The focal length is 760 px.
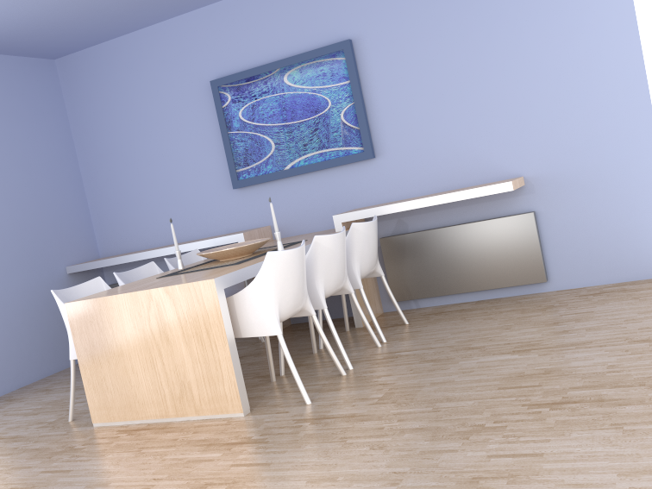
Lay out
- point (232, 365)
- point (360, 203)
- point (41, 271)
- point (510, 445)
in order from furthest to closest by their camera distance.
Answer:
point (41, 271) > point (360, 203) > point (232, 365) > point (510, 445)

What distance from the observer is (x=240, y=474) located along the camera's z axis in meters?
3.04

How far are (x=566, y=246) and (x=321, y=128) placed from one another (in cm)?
201

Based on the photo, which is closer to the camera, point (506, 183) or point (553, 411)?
point (553, 411)

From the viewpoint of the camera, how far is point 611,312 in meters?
4.48

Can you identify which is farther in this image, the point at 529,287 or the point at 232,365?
the point at 529,287

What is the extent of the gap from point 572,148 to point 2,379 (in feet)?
14.9

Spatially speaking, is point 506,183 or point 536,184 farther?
point 536,184

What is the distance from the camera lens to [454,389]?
11.8 feet

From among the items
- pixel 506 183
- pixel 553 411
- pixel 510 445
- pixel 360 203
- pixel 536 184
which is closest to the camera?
pixel 510 445

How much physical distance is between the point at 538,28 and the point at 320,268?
7.64 feet

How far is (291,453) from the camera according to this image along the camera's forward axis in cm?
317

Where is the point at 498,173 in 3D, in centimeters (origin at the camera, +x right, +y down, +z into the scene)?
(123, -50, 550)

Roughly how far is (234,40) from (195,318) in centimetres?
305

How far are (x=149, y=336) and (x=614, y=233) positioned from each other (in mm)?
3195

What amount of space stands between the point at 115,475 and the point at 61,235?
375 centimetres

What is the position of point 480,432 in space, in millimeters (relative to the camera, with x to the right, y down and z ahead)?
(598, 727, 2972)

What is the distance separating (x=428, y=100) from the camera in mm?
5620

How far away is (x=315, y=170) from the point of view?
598 centimetres

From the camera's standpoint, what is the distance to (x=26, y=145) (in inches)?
253

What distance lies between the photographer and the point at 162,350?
13.1 feet

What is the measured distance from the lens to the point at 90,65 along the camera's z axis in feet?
22.2

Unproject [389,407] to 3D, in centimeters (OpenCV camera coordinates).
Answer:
(29, 75, 352)
